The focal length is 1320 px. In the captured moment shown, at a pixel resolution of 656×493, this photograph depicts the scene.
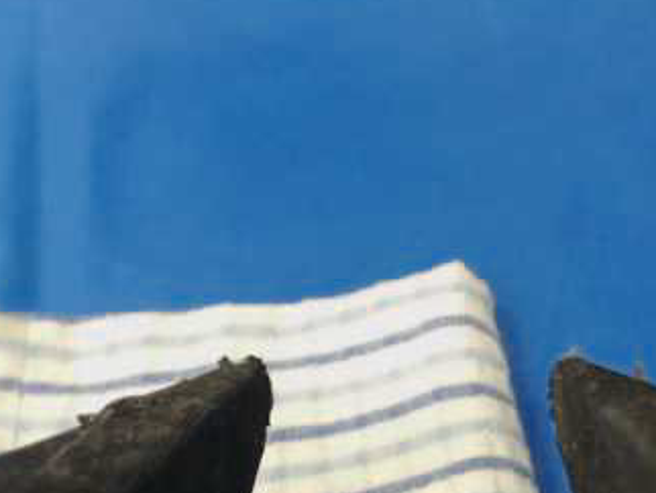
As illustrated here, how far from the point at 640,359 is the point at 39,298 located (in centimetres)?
20.1

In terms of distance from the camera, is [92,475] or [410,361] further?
[410,361]

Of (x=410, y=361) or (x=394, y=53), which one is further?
(x=394, y=53)

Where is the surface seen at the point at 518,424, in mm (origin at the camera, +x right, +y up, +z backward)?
(58, -54, -399)

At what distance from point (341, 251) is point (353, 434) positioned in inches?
3.15

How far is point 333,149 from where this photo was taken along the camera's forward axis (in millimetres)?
495

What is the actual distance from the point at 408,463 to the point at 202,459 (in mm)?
267

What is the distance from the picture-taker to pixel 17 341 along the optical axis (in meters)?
0.42

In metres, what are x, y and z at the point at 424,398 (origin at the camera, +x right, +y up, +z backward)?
(0.029, -0.046, -0.401)

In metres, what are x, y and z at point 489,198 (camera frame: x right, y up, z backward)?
(0.058, 0.017, -0.475)

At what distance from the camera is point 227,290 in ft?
1.48

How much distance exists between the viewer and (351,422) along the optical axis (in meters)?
0.41

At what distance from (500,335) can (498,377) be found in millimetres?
32

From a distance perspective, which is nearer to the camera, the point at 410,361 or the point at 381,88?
the point at 410,361

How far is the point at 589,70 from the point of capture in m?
0.52

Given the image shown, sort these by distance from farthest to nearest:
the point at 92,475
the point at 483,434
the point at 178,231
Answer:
the point at 178,231
the point at 483,434
the point at 92,475

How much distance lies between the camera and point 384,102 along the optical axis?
0.51 meters

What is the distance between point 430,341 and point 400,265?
0.05 m

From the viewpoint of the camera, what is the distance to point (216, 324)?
0.43m

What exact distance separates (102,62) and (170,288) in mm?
124

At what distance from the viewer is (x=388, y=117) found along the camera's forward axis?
1.660ft

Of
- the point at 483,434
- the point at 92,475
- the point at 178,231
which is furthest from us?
the point at 178,231

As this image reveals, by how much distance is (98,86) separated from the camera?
20.68 inches
